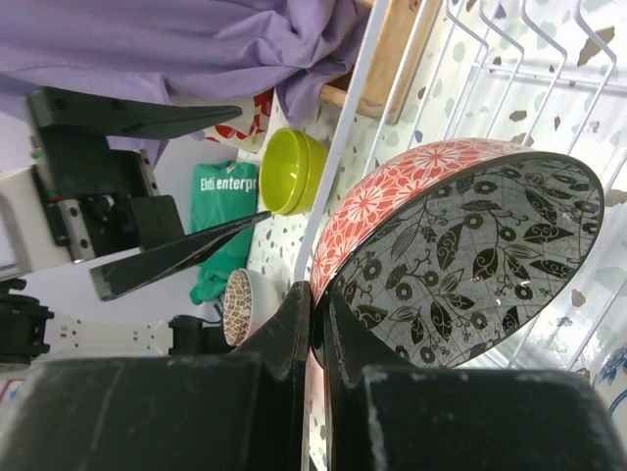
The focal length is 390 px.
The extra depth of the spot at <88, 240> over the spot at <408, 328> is 4.8 cm.
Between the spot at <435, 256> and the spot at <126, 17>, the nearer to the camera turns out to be the spot at <435, 256>.
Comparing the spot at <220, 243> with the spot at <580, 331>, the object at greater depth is the spot at <220, 243>.
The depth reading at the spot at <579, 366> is 23.8 cm.
